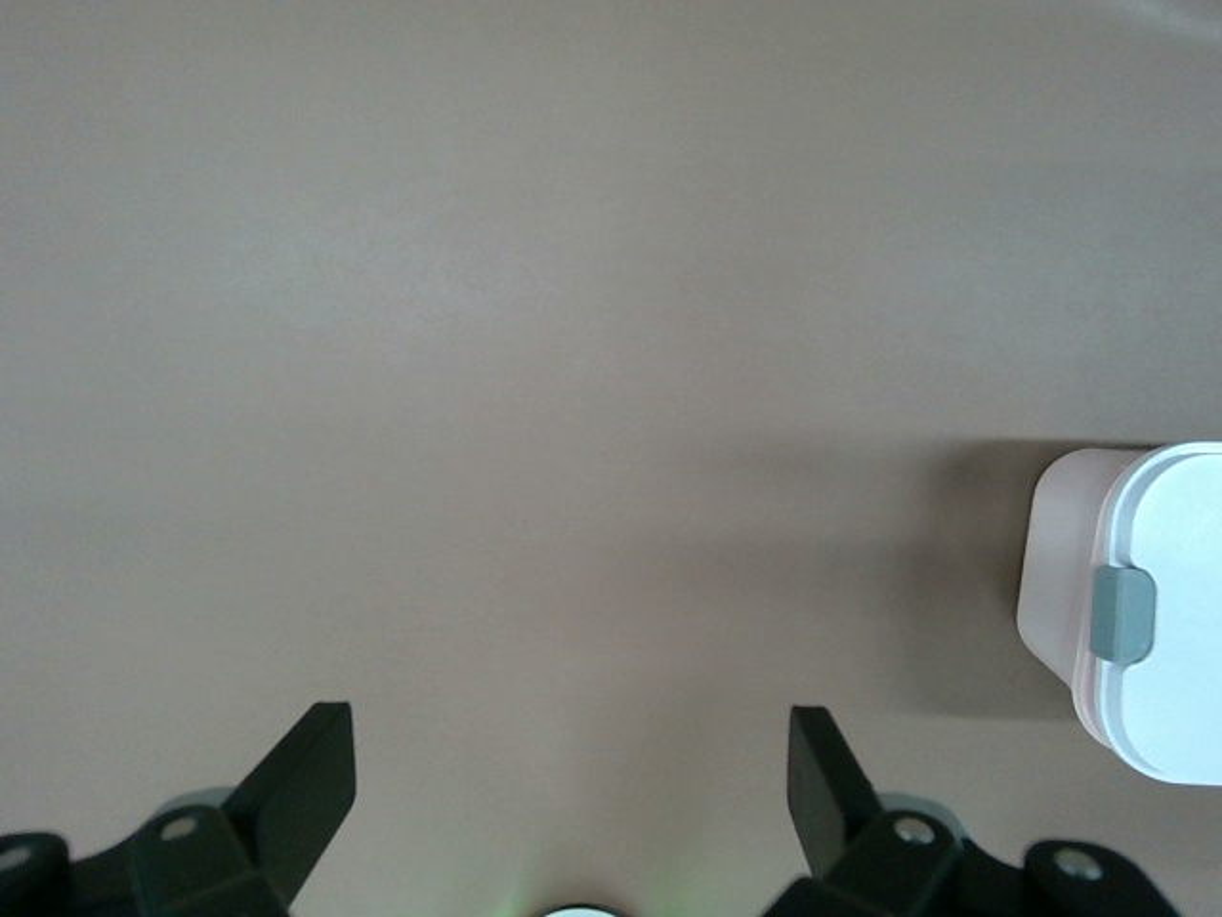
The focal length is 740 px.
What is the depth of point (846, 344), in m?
0.64
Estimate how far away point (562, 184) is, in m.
0.61
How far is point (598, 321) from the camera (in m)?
0.63
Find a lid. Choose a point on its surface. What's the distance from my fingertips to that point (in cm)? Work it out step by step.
Where the fingertips would meet: pixel (570, 746), depth ≈ 16.4 cm
Lid: pixel (1156, 602), depth ≈ 50.6 cm
Ahead = object depth − fingertip depth = 50.6 − 16.4 = 34.2 cm
Right of the fingertips ≈ 38.3 cm
Down from the fingertips ≈ 3.2 cm
Distance = √(ahead² + right² + down²) = √(34.2² + 38.3² + 3.2²) = 51.4 cm
